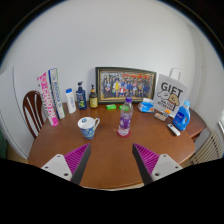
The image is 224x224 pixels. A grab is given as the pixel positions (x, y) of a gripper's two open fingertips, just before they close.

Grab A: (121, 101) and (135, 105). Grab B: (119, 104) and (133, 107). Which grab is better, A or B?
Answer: A

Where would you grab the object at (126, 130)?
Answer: [[122, 103], [134, 104]]

